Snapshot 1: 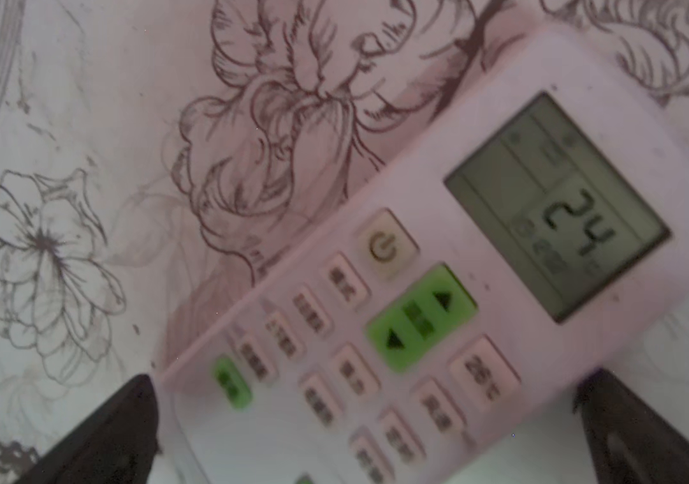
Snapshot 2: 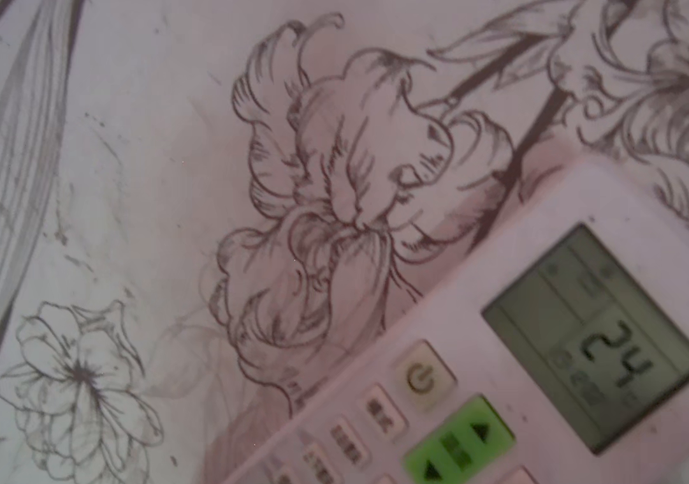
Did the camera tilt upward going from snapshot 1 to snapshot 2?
Yes
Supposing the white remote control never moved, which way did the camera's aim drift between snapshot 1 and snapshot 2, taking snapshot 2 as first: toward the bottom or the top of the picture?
The bottom
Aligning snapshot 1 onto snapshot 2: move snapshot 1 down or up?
Down
